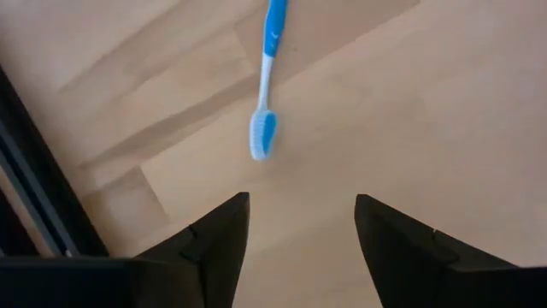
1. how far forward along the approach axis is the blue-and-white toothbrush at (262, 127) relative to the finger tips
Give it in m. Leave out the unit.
0.069
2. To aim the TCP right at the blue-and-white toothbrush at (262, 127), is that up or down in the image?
up
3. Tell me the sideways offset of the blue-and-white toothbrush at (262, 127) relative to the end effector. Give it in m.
0.018 left
